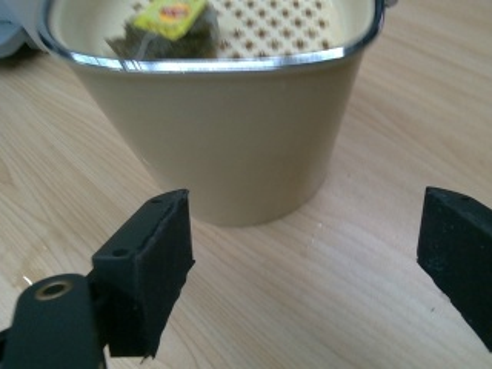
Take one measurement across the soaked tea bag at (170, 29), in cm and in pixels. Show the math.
Real span: about 4.3 cm
Endpoints: (125, 29), (217, 29)
Apparent span = 217 - 125 = 92 px
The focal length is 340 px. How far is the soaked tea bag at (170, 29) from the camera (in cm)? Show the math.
Depth = focal length * real span / apparent span = 340 * 4.3 / 92 = 15.9 cm
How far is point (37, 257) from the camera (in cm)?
21.5
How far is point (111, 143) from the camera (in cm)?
26.6
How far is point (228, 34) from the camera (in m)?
0.17
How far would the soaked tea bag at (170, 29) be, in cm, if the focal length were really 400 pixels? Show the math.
Depth = focal length * real span / apparent span = 400 * 4.3 / 92 = 18.7 cm
